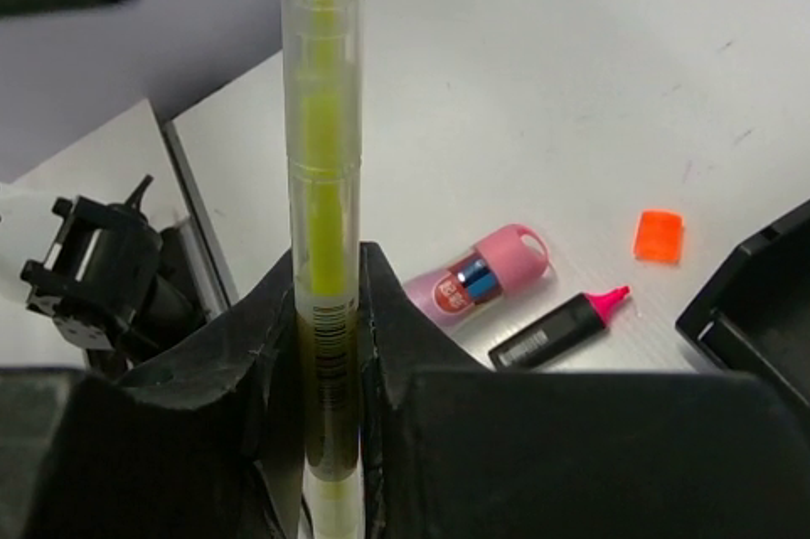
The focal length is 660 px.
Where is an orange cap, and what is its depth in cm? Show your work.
Pixel: (659, 238)
Edges: (656, 260), (662, 211)
Size in the image = √((662 - 656)² + (260 - 211)²) = 49 px
Real size ≈ 3.3 cm
Distance = focal length × real size / size in the image = 660 × 3.3 / 49 = 44.4 cm
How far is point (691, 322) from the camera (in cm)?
36.7
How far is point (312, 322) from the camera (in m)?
0.10
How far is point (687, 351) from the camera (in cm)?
39.5
